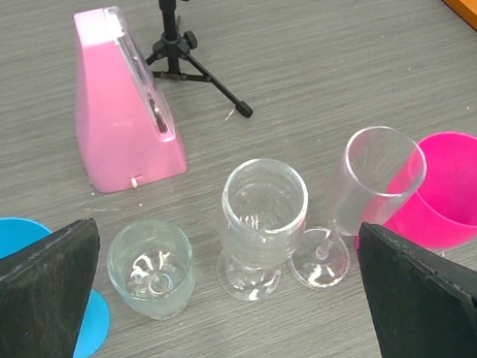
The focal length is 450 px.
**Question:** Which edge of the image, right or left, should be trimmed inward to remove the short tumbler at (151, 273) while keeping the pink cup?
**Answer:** Left.

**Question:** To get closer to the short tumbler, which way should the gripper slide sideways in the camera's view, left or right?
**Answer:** Left.

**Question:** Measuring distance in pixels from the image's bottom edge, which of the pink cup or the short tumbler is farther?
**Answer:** The pink cup.

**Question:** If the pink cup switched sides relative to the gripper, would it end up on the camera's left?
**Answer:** Yes.

